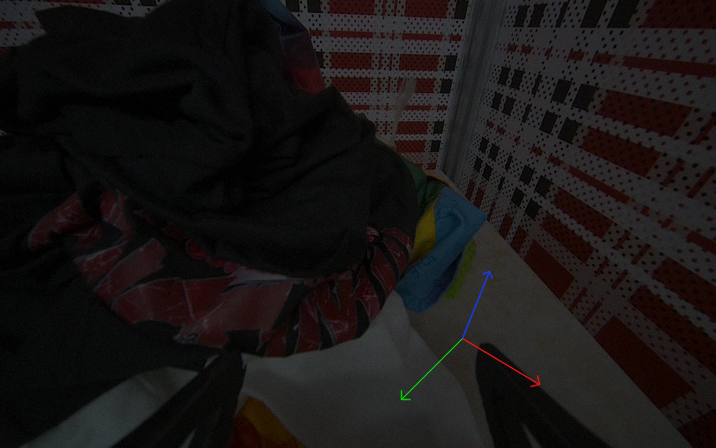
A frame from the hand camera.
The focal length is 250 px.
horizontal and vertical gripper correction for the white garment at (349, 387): left by 0.7 cm and down by 7.0 cm
